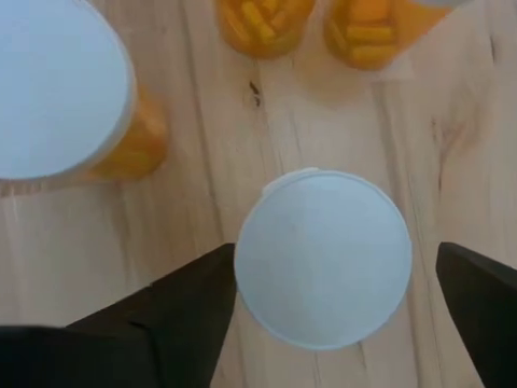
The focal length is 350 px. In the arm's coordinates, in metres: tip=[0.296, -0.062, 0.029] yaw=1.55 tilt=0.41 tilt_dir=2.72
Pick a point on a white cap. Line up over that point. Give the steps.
White cap: pixel (324, 249)
Going straight down, the gripper lands at: (339, 254)
Offset right in the picture ≈ -0.010 m
Offset up in the picture ≈ 0.005 m
Picture right, in the arm's axes = (cos(yaw), sin(yaw)) = (cos(1.55), sin(1.55)) = (0.021, 1.000)
Picture up, in the arm's axes = (-sin(yaw), cos(yaw)) = (-1.000, 0.021)
Move = offset right × picture right + offset up × picture up = -0.010 × (0.021, 1.000) + 0.005 × (-1.000, 0.021) = (-0.005, -0.010) m
New position = tip + move = (0.296, -0.062) + (-0.005, -0.010) = (0.291, -0.072) m
Distance to move = √((-0.005)² + (-0.010)²) = 0.011 m
Lined up already (within 0.02 m)? 0.011 < 0.02, so yes
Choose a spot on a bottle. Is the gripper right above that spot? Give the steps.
Bottle: pixel (260, 23)
Going straight down, the gripper lands at: (339, 254)
Offset right in the picture ≈ -0.024 m
Offset up in the picture ≈ 0.087 m
Picture right, in the arm's axes = (cos(yaw), sin(yaw)) = (cos(1.55), sin(1.55)) = (0.021, 1.000)
Picture up, in the arm's axes = (-sin(yaw), cos(yaw)) = (-1.000, 0.021)
Move = offset right × picture right + offset up × picture up = -0.024 × (0.021, 1.000) + 0.087 × (-1.000, 0.021) = (-0.088, -0.022) m
New position = tip + move = (0.296, -0.062) + (-0.088, -0.022) = (0.208, -0.084) m
Distance to move = √((-0.088)² + (-0.022)²) = 0.091 m
Lined up (within 0.02 m)? 0.091 ≥ 0.02, so no
